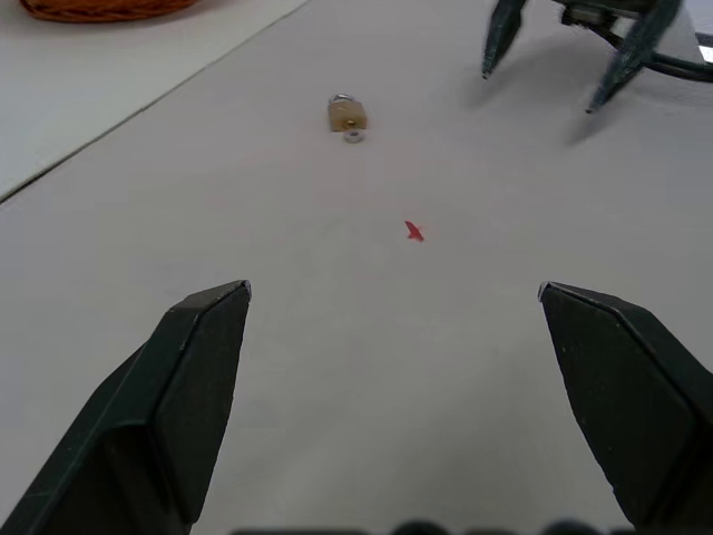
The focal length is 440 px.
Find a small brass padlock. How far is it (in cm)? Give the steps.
Position in the image: (348, 116)
Edges: (329, 113), (365, 110)
Size in the image = √((365 - 329)² + (113 - 110)²) = 36 px
True size ≈ 2.3 cm
Depth = focal length × true size / size in the image = 440 × 2.3 / 36 = 28.1 cm
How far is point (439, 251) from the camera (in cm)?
20.8
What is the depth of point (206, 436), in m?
0.073
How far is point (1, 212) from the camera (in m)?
0.244
